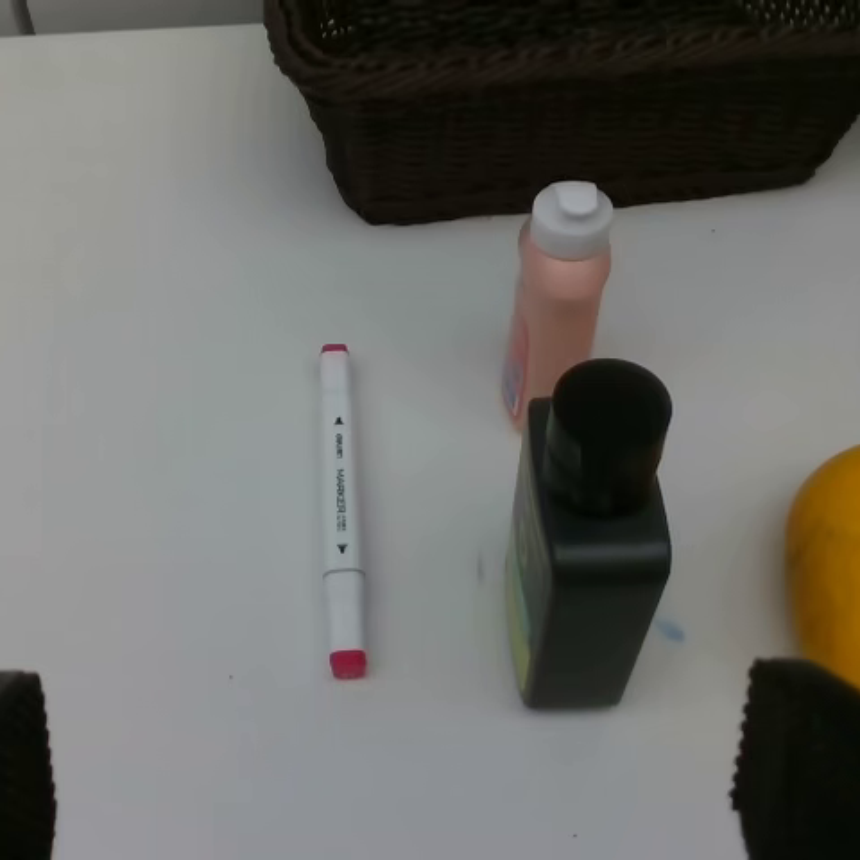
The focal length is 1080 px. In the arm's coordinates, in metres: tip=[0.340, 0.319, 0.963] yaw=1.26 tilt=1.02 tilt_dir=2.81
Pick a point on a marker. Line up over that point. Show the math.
Marker: at (337, 507)
Where the gripper would land: below the picture
Gap right in the picture ≈ -0.005 m
Gap up in the picture ≈ 0.171 m
Picture right, in the arm's axes = (cos(yaw), sin(yaw)) = (cos(1.26), sin(1.26)) = (0.306, 0.952)
Picture up, in the arm's axes = (-sin(yaw), cos(yaw)) = (-0.952, 0.306)
Move = gap right * picture right + gap up * picture up = -0.005 * (0.306, 0.952) + 0.171 * (-0.952, 0.306) = (-0.164, 0.048) m
Goal = tip + move = (0.340, 0.319) + (-0.164, 0.048) = (0.176, 0.367) m
Length of the move = sqrt((-0.164)^2 + 0.048^2) = 0.171 m
Lined up to begin with (within 0.02 m)? 0.171 >= 0.02, so no
